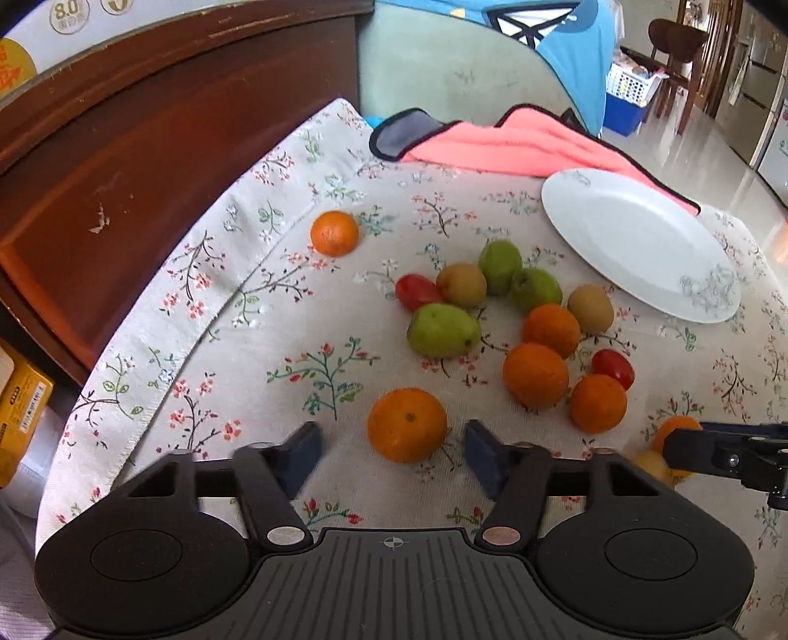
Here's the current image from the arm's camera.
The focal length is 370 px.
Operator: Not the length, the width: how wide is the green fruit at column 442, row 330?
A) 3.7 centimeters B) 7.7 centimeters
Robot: A
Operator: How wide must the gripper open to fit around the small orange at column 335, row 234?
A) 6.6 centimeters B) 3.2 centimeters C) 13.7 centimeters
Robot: B
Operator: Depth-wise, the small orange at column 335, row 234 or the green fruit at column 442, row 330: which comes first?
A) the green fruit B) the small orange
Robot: A
